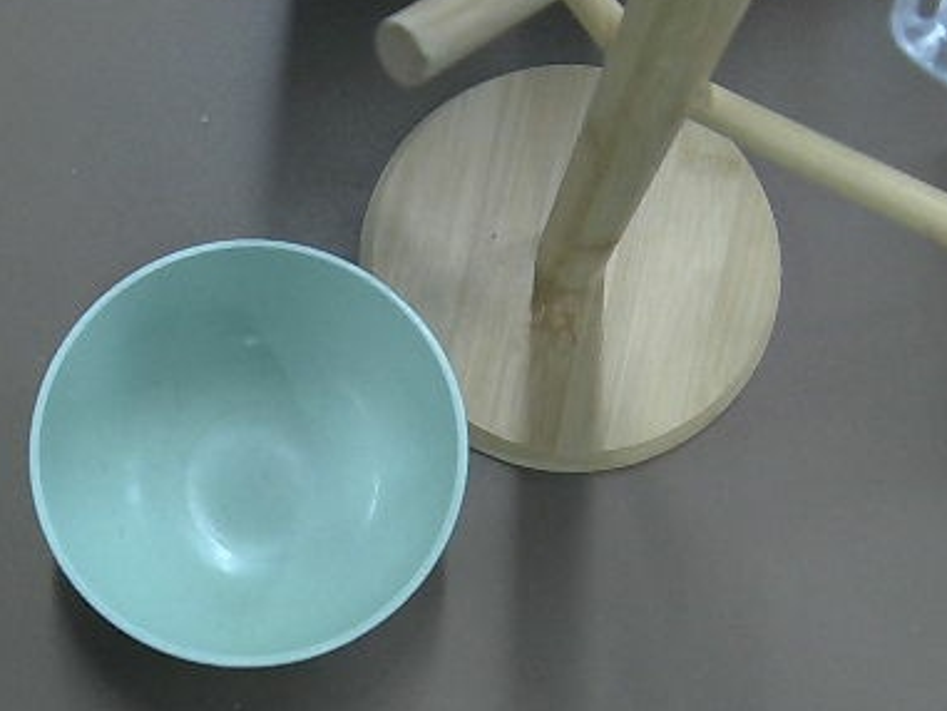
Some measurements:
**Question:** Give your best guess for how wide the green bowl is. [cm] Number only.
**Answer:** 13.2

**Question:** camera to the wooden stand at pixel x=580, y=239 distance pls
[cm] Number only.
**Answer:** 35.9

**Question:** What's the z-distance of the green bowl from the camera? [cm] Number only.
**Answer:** 39.8

